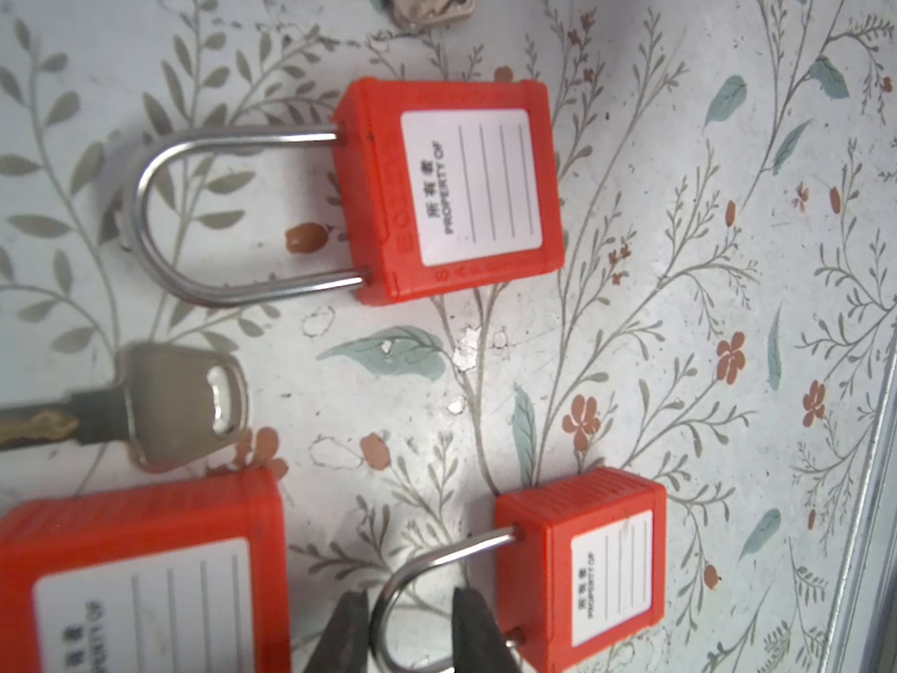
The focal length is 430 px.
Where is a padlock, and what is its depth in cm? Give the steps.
Pixel: (442, 151)
Edge pixels: (121, 215), (556, 173)
Size in pixels = sqrt((556 - 121)^2 + (215 - 173)^2) = 437 px
Actual size: about 8.7 cm
Distance from the camera = focal length * actual size / size in pixels = 430 * 8.7 / 437 = 8.6 cm
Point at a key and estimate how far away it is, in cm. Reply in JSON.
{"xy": [171, 406], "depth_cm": 8.6}
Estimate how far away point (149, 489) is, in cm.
8.2
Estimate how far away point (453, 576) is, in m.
0.118
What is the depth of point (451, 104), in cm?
8.5
